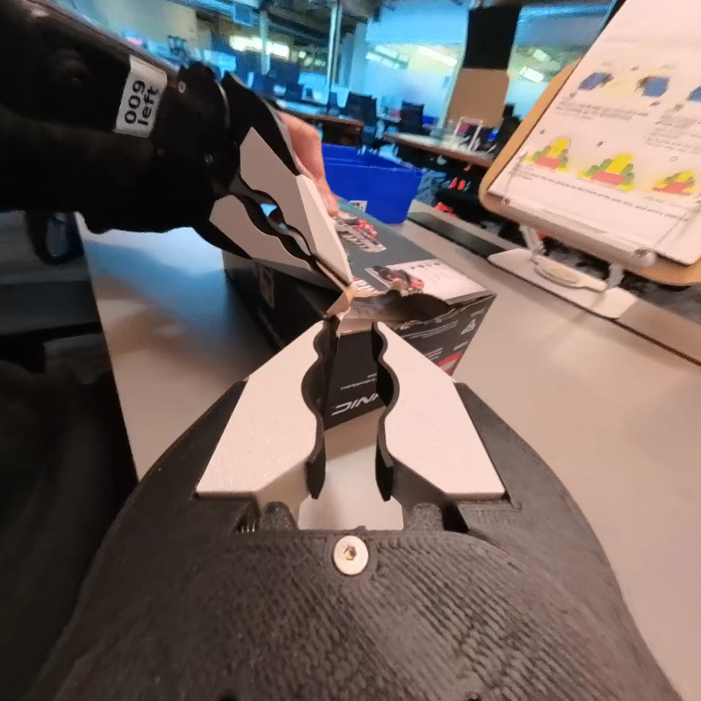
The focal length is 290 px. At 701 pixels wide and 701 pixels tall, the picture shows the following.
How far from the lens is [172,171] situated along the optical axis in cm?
19.4

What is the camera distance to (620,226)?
14.89 inches

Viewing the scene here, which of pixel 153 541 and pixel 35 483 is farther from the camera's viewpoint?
pixel 35 483

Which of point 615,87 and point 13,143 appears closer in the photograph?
point 13,143

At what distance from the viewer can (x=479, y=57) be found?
1578mm

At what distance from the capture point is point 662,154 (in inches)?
14.33

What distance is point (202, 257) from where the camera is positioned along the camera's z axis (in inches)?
14.83

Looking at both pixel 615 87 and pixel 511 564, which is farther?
pixel 615 87

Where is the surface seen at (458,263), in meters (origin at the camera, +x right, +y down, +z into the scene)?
(0.189, -0.152, 0.517)

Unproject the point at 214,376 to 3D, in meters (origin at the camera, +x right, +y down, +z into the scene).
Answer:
(-0.108, 0.021, 0.234)

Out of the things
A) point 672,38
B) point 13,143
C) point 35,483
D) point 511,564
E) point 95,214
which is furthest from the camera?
point 672,38

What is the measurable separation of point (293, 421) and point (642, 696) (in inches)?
2.85

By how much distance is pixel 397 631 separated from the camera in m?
0.042

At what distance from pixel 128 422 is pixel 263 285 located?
0.135m

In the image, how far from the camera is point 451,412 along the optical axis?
83 millimetres

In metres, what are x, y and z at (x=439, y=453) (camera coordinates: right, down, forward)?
(0.022, 0.025, 0.072)

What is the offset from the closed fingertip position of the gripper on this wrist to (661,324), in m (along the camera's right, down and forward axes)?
(0.485, -0.026, 0.307)

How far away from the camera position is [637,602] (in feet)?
0.532

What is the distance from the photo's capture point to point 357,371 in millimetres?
184

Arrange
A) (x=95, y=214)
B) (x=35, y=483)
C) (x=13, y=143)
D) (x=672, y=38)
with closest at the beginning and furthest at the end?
(x=35, y=483)
(x=13, y=143)
(x=95, y=214)
(x=672, y=38)

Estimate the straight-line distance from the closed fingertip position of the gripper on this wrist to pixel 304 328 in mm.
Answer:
51

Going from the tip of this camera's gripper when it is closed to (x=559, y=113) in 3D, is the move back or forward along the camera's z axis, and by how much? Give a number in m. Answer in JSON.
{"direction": "forward", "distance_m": 0.290}

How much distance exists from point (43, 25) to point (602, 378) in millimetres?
470

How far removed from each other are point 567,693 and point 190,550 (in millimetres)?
59

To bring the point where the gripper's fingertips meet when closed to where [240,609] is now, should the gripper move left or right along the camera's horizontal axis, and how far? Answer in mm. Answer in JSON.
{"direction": "left", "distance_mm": 16}

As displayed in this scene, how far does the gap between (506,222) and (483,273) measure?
123.0 cm

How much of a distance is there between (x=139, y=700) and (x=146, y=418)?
19.5 cm
